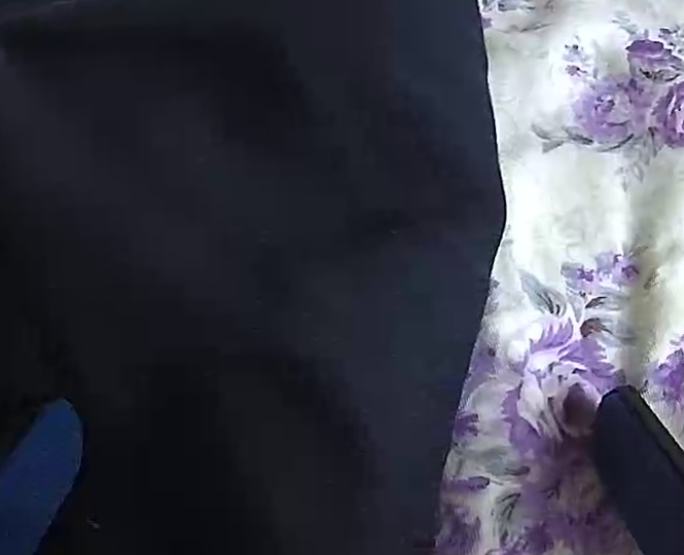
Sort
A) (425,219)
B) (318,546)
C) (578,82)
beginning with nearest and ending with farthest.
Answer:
1. (318,546)
2. (425,219)
3. (578,82)

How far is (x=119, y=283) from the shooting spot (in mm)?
107

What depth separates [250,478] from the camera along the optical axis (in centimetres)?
9.6

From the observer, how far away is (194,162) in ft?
0.378

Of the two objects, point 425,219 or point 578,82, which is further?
point 578,82

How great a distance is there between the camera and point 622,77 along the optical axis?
0.483 ft

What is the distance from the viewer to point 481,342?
113 mm

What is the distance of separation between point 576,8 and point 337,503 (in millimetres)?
151

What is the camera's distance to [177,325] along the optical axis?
10.5 centimetres

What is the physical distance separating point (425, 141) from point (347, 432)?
0.055 m

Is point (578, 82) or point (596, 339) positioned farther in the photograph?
point (578, 82)

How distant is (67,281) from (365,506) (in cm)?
6.4

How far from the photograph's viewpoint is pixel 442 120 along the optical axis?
0.117 metres

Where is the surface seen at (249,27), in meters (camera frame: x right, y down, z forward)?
(-0.019, -0.050, 0.119)

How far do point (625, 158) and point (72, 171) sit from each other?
11.9 cm

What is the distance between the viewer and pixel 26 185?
11.0 centimetres

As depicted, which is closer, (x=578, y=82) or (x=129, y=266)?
(x=129, y=266)

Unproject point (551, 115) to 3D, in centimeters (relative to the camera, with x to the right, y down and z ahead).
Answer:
(5.1, -3.8, 14.3)

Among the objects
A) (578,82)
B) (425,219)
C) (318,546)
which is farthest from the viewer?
(578,82)

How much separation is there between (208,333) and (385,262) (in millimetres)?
33

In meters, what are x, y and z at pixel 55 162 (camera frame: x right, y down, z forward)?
(-0.055, -0.021, 0.112)

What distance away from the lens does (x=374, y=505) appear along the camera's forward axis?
0.096 m

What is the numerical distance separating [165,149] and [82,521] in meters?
0.070
